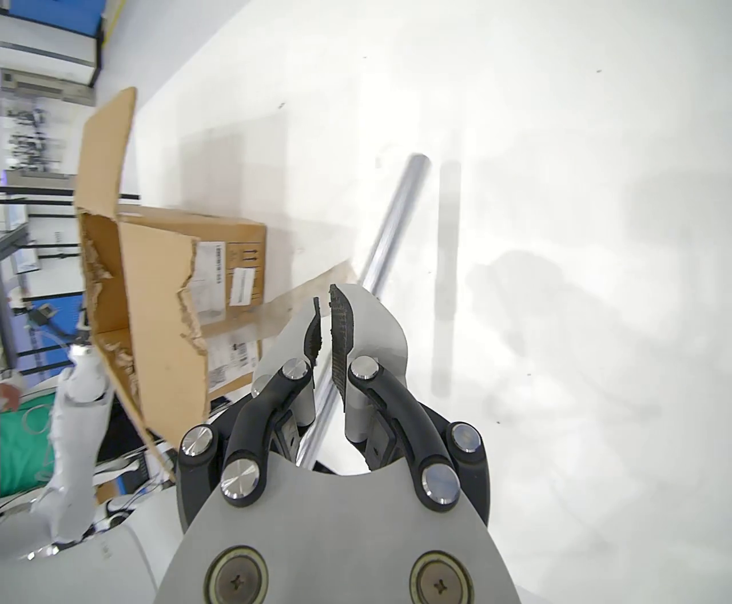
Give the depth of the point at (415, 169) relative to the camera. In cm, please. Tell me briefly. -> About 22.0 cm.
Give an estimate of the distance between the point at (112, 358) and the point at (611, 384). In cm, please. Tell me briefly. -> Around 60.6 cm.
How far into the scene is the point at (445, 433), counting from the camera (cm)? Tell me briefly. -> Approximately 7.3 cm.
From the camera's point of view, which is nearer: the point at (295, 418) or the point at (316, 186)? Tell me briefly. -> Should be the point at (295, 418).
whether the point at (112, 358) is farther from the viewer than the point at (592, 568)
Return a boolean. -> True
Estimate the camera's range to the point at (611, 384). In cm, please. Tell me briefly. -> 16.0 cm or so.
